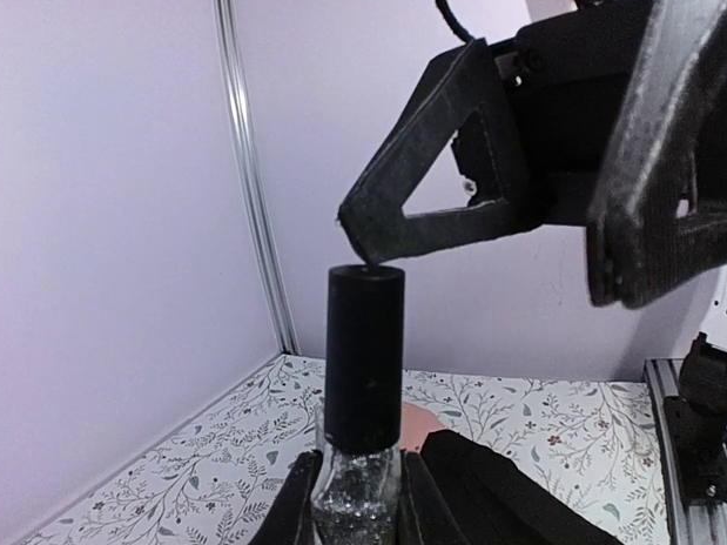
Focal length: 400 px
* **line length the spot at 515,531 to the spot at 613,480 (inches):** 6
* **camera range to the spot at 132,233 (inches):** 22
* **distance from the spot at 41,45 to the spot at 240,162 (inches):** 18
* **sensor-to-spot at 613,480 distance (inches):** 14
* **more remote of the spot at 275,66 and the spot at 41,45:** spot at 275,66
